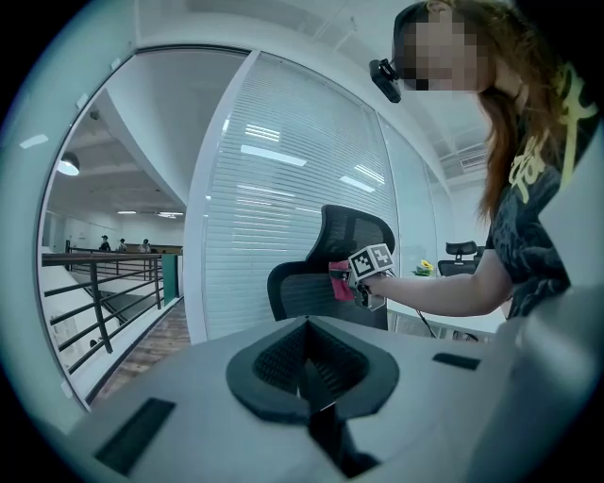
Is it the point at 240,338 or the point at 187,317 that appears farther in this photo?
the point at 187,317

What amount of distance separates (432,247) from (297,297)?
1.684 metres

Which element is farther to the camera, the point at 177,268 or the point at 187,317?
the point at 177,268

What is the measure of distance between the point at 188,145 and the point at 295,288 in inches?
126.03

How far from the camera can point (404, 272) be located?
86.4 centimetres

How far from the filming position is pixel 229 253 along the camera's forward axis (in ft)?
1.357

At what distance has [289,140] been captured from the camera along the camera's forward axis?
55.9cm

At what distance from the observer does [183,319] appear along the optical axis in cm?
179.1

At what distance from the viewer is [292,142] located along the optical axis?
0.566m

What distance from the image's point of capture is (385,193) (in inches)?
33.27

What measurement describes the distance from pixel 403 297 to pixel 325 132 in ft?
2.761

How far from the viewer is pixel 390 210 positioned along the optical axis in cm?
85.4

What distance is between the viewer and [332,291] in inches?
18.39

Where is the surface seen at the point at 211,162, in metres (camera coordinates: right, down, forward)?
(-0.296, -0.261, 0.382)

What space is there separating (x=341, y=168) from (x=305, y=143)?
0.225 m

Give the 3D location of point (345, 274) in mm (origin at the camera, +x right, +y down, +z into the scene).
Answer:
(122, 93, 388)

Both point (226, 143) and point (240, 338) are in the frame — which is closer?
point (240, 338)
